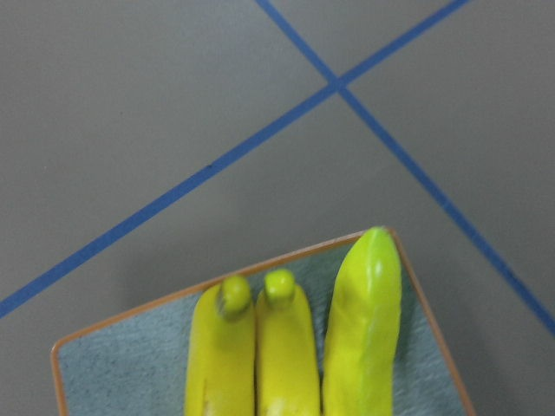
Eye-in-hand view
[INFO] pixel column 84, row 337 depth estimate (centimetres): 22
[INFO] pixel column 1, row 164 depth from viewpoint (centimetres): 31
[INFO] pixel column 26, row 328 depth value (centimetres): 28
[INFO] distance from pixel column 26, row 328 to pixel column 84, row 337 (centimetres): 9
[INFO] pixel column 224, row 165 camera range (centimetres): 32
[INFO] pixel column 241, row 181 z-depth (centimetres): 32
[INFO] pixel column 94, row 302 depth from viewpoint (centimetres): 28
